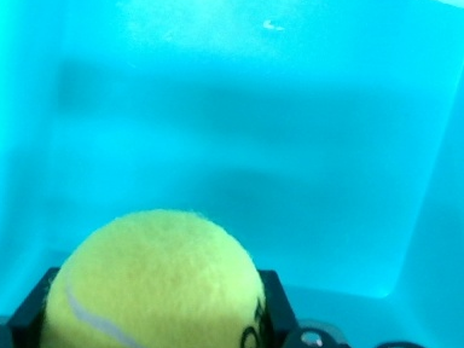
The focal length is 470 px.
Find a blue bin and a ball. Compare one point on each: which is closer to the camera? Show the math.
Blue bin: pixel (232, 25), depth ~ 25.1 cm
Ball: pixel (154, 319), depth ~ 12.1 cm
Comparison: 12.1 < 25.1
Closer: ball
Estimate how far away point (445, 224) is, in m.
0.254
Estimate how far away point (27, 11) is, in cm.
19.5
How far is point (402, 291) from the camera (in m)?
0.282
